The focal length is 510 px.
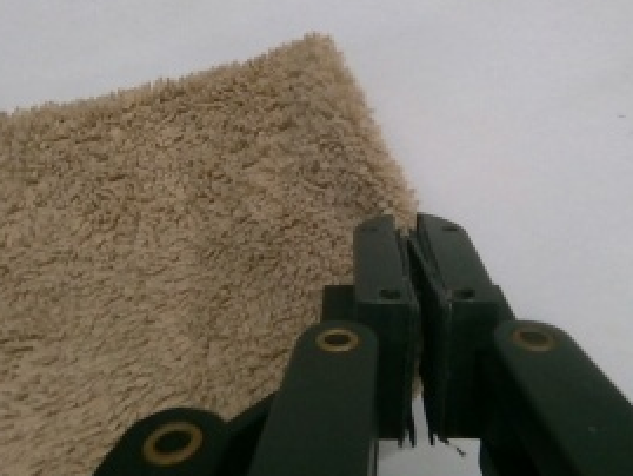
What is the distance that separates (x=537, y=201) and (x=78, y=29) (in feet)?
0.613

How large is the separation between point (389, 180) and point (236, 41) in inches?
3.60

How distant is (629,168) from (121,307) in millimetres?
176

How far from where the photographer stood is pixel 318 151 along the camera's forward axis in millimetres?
167

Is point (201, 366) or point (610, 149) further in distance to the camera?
point (610, 149)

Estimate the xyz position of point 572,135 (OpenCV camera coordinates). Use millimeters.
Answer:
(96, -38, 183)

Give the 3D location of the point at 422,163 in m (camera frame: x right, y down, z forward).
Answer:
(0.038, -0.026, 0.178)

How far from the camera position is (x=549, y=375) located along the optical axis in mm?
62

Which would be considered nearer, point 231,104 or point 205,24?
point 231,104

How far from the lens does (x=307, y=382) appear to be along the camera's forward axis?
0.064 meters

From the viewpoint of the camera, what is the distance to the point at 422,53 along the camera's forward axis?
200 mm

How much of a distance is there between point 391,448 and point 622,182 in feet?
0.403

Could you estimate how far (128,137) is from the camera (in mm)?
177

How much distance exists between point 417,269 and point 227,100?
4.47 inches

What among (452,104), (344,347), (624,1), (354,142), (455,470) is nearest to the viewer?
(344,347)

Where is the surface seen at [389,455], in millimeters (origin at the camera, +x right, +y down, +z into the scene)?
(20, 59, 138)

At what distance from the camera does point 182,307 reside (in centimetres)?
14.9

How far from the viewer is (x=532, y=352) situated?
0.221 feet

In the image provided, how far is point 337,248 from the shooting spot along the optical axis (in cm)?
15.3

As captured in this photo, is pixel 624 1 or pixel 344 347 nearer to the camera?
pixel 344 347

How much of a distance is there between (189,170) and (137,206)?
0.020 meters

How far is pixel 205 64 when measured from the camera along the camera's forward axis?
0.197m

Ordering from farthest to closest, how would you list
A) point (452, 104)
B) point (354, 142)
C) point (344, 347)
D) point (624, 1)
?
point (624, 1), point (452, 104), point (354, 142), point (344, 347)
